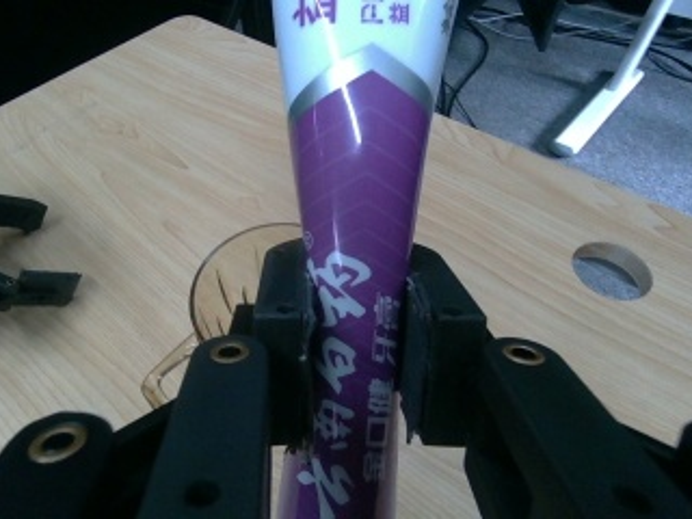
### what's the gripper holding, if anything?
it's holding a purple and white tube with chinese writing on it.

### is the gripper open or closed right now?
it's partly closed, with its jaws pressed in on something between them.

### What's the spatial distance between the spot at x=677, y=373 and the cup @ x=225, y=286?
0.267 metres

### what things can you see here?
there's a purple and white tube, a see-through amber cup with a handle, a light wood table with a round hole, black gripper jaws, some cables and a white furniture leg on grey carpet.

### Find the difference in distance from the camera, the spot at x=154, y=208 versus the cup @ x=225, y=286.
0.136 metres

